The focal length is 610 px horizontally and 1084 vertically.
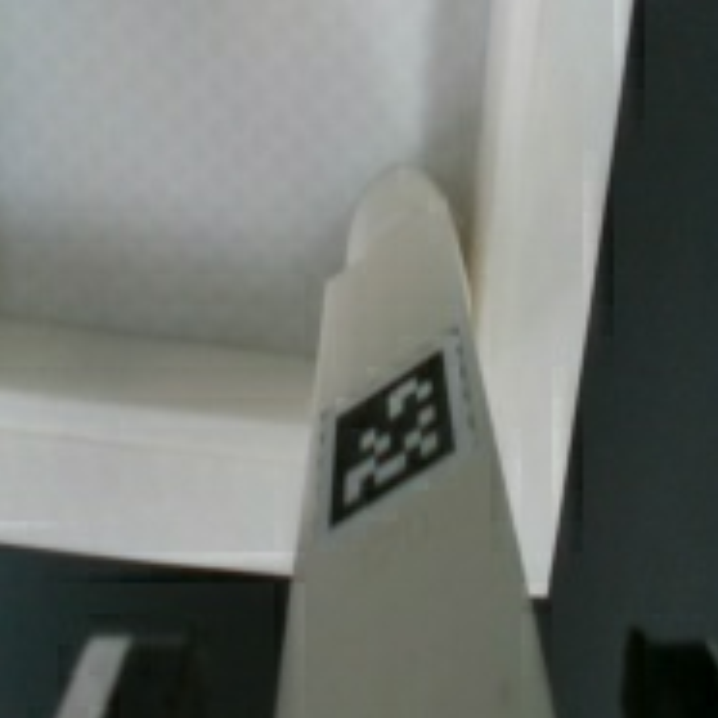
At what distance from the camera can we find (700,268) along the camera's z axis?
179 mm

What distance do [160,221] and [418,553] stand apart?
120 mm

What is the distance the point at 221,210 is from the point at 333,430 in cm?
8.2

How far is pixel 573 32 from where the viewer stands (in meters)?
0.136

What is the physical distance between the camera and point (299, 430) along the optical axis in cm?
16.9

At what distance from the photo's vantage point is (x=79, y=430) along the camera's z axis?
0.167 metres

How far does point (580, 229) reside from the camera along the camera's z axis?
0.146 metres

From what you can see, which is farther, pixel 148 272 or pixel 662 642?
pixel 662 642

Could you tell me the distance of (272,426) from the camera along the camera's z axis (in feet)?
0.551

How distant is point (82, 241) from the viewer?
0.589ft

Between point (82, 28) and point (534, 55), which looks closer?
point (534, 55)

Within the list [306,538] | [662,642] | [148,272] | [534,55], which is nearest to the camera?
[306,538]

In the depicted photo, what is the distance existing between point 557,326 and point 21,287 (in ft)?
0.502

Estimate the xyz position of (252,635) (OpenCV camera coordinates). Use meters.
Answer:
(-0.037, 0.054, 0.213)

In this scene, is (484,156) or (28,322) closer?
(484,156)

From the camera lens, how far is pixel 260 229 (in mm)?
178

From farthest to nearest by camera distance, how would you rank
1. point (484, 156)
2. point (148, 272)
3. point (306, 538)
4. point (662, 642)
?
1. point (662, 642)
2. point (148, 272)
3. point (484, 156)
4. point (306, 538)

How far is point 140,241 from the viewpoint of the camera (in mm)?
179

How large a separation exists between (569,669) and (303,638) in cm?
15.9

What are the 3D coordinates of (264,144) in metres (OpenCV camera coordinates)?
(-0.027, -0.034, 0.172)

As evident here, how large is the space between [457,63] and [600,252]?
5.4cm

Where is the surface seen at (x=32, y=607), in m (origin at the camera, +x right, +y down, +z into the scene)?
(-0.111, 0.048, 0.212)

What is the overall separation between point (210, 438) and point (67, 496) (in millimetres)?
40
